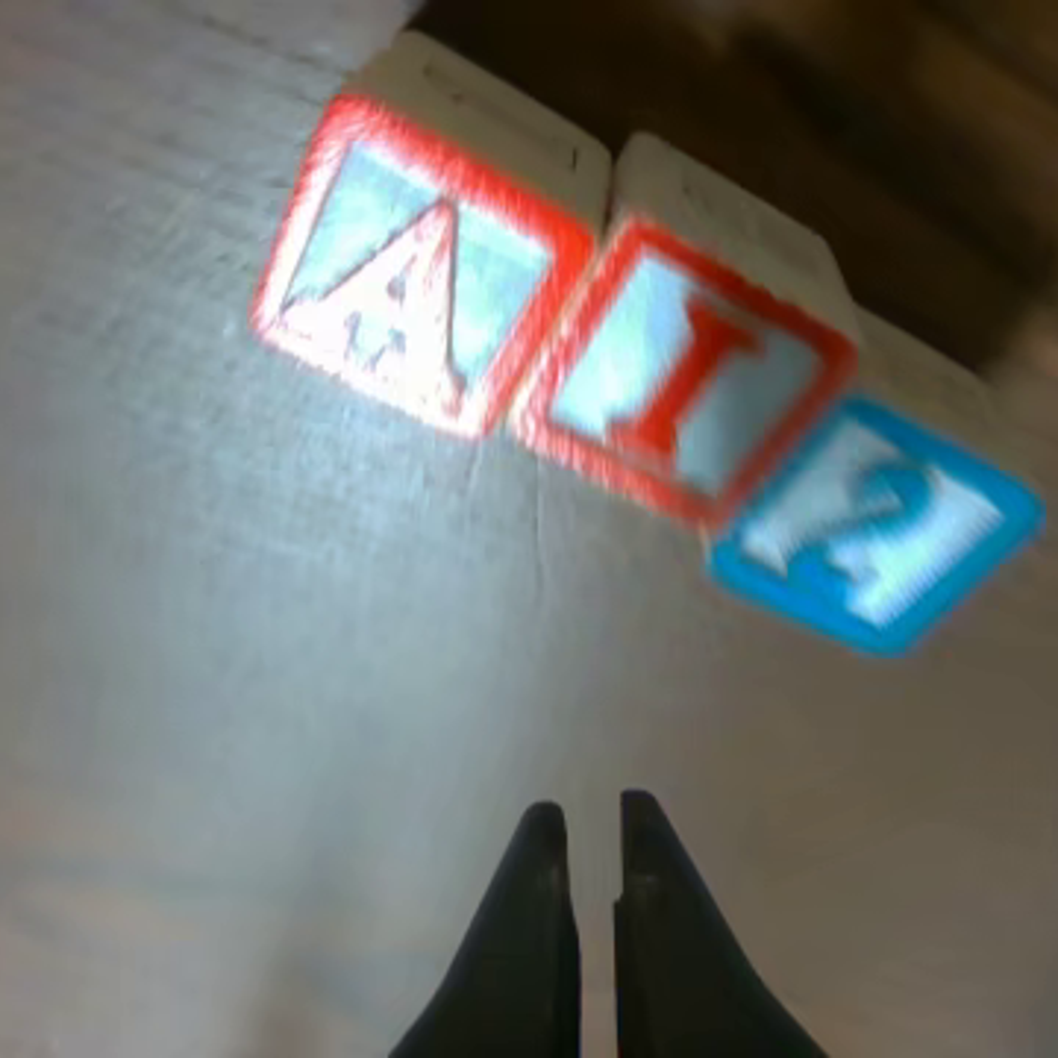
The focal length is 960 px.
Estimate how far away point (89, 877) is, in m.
0.23
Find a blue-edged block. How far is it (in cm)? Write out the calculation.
Position in the image: (886, 518)
Opposite edges: (799, 622), (956, 444)
Apparent size = sqrt((956 - 799)^2 + (622 - 444)^2) = 237 px
True size ≈ 2.9 cm
Distance = focal length * true size / apparent size = 960 * 2.9 / 237 = 11.7 cm
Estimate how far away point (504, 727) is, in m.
0.19
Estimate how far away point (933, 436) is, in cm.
10.5
